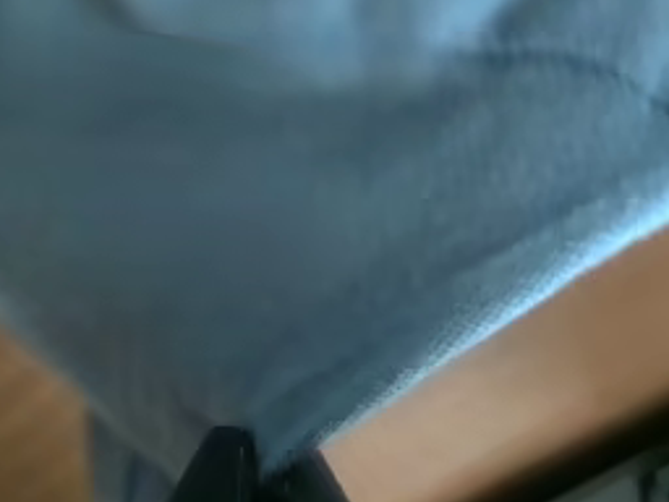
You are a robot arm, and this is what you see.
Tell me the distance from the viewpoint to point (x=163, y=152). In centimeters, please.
18.5 cm
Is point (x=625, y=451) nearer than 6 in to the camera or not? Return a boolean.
false
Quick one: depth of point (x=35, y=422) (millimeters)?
254 mm
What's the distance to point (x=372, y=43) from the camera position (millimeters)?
200 mm
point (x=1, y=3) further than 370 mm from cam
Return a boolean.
false
